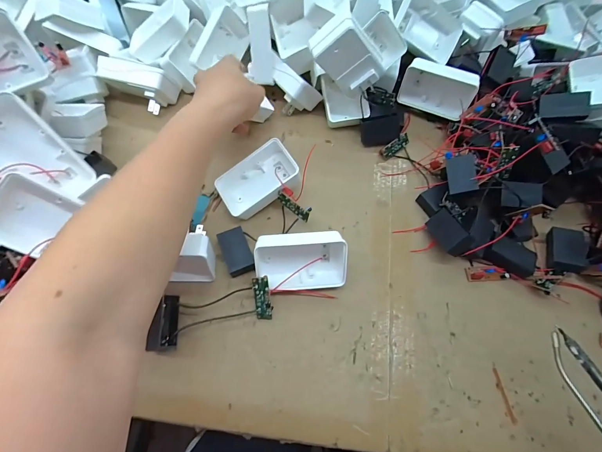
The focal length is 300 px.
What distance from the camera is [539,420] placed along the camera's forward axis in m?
0.281

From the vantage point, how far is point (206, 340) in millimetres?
299

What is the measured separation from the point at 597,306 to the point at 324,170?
13.29 inches

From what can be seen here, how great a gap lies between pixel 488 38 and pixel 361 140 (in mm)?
222

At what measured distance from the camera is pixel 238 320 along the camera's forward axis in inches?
12.10

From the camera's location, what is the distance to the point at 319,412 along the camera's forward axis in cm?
27.7

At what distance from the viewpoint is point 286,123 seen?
0.421 m

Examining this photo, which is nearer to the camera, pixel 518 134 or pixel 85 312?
pixel 85 312

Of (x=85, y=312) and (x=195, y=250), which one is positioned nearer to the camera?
(x=85, y=312)

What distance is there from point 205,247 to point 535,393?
346 mm

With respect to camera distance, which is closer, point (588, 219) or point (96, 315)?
point (96, 315)

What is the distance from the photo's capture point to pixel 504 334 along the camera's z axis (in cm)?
31.4

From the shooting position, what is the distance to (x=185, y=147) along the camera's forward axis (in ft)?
0.803

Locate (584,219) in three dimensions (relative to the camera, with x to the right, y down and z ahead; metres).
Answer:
(0.349, -0.008, 0.374)

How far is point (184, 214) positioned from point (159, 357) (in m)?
0.146

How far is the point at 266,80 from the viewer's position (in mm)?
405

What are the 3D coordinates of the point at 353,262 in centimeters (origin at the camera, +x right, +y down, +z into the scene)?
(5.9, 4.1, 34.2)

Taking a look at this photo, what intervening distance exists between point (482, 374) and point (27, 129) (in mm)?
485

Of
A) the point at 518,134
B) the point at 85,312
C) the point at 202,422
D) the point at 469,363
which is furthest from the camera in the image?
the point at 518,134

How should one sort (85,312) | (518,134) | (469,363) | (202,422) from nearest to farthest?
(85,312)
(202,422)
(469,363)
(518,134)

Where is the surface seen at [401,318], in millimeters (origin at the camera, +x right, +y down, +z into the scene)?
(105, 96, 316)

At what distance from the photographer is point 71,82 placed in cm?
36.1

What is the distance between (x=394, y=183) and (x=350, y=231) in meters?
0.091
